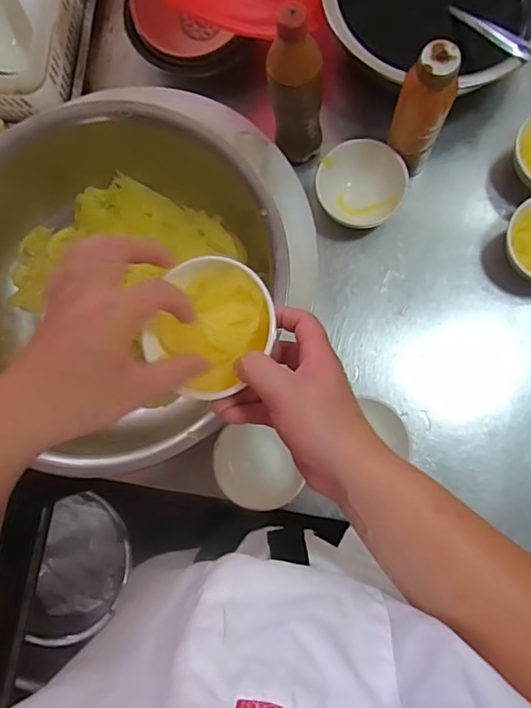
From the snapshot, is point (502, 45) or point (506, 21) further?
point (506, 21)

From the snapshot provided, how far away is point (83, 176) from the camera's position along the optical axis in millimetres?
704

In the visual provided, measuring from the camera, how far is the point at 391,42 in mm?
723

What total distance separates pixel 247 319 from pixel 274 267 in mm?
121

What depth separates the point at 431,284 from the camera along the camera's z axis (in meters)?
0.69

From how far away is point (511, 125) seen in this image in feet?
2.31

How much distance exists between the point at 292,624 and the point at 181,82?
714mm

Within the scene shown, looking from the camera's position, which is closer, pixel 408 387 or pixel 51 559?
pixel 408 387

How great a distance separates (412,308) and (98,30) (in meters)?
0.61

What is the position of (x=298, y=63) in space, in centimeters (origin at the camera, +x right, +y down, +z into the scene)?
(3.3, -29.2, 53.4)

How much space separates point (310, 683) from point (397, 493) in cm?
12.2

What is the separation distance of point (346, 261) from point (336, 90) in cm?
26.3

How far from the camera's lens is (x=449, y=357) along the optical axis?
682 millimetres

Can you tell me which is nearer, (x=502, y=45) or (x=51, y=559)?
(x=502, y=45)

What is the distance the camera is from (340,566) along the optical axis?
0.45 meters

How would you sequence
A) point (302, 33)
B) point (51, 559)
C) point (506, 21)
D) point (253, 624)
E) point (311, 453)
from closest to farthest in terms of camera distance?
point (253, 624)
point (311, 453)
point (302, 33)
point (506, 21)
point (51, 559)

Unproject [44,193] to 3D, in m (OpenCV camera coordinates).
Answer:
(-0.291, -0.212, 0.699)

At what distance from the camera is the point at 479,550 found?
1.089ft

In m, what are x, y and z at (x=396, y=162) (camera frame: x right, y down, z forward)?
(0.162, -0.238, 0.658)

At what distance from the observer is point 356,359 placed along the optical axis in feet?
2.25

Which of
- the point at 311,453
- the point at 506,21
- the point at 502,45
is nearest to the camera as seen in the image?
the point at 311,453

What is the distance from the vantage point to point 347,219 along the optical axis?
2.308 ft

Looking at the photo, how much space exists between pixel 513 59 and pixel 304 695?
2.242 ft
